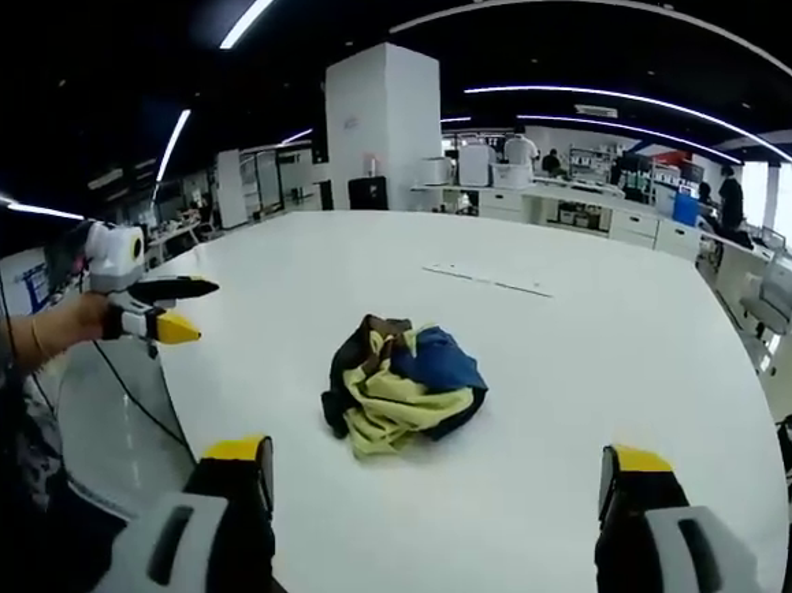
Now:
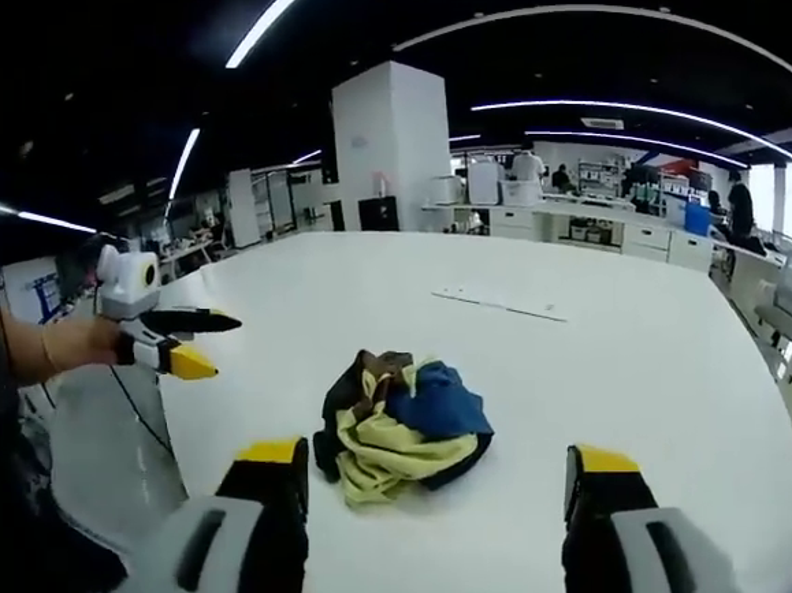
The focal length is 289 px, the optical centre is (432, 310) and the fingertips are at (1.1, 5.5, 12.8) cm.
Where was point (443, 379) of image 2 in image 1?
[442, 339]
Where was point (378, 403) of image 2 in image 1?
[384, 361]
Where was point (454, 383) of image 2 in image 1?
[452, 344]
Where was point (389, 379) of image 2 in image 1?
[392, 340]
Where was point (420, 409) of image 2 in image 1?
[422, 366]
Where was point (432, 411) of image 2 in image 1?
[433, 368]
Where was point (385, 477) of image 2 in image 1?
[392, 428]
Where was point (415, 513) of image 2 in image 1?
[417, 462]
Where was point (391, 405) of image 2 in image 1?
[396, 363]
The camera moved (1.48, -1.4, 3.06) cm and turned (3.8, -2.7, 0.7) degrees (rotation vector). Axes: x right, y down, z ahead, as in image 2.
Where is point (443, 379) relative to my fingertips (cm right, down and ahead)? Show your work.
Same point in image 1: (442, 339)
Lens distortion: small
Corrected for the turn = (442, 339) rotated by (-3.8, 2.7, -0.7) degrees = (456, 358)
Disparity in y = 358 − 379 = -21 px
Pixels from centre = 358 − 310 = 48 px
Depth = (focal length × move down − pixels from centre × move ahead) / disparity = (289 × (-1.4) − 48 × 3.06) / (-21) = (-404.6 − 146.88) / (-21) = -551.48 / (-21) = 26.3 cm
Right of the camera = (x − centre x) × depth / focal length = (443 − 432) × 26.3 / 289 = 1.0 cm
Down from the camera = (y − centre y) × depth / focal length = (379 − 310) × 26.3 / 289 = 6.3 cm
Offset = (right, down, depth) − fingertips = (1.0, 6.3, 26.3) − (1.1, 5.5, 12.8) = (-0.1, 0.8, 13.5) cm
Between the fingers? no
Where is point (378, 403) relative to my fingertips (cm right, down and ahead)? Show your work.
Same point in image 1: (384, 361)
Lens distortion: too large to triangulate
Depth by eye ≈ 24.2 cm
Right of the camera ≈ -4.8 cm
Down from the camera ≈ 8.2 cm
Offset = (right, down, depth) − fingertips = (-4.8, 8.2, 24.2) − (1.1, 5.5, 12.8) = (-5.9, 2.7, 11.4) cm
Between the fingers? no
